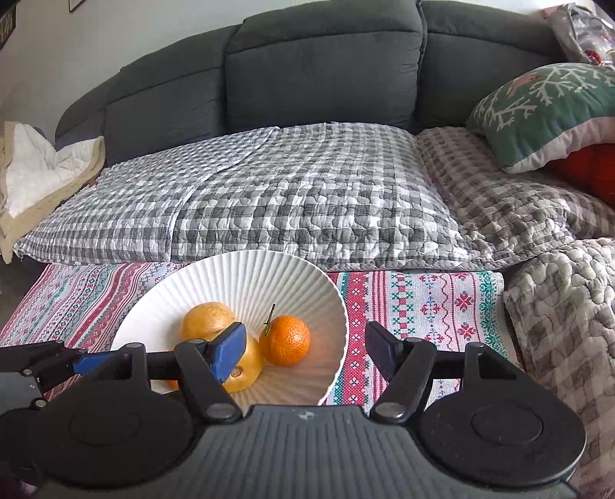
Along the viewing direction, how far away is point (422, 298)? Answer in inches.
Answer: Point (422, 298) sits about 9.4 in away.
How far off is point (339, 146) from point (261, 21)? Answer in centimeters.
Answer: The distance is about 60.5 cm.
